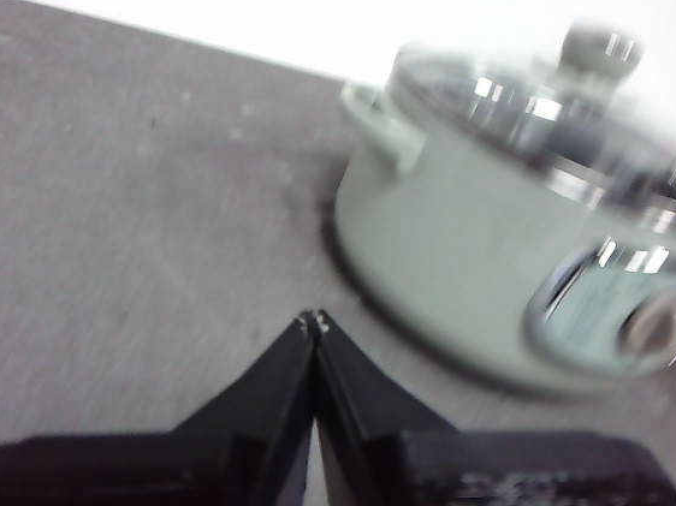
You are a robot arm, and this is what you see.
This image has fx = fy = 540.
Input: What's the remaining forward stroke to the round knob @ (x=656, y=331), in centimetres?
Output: 12.8 centimetres
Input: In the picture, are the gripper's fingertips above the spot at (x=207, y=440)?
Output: yes
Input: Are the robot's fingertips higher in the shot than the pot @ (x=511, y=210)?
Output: no
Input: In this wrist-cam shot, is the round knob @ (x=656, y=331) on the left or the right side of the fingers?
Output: right
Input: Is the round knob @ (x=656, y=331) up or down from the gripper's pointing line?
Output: down
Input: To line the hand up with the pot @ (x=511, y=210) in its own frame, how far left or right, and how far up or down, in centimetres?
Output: right: 10.1 centimetres / down: 2.2 centimetres
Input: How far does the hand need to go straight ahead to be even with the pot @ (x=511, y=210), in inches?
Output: 5.8 inches
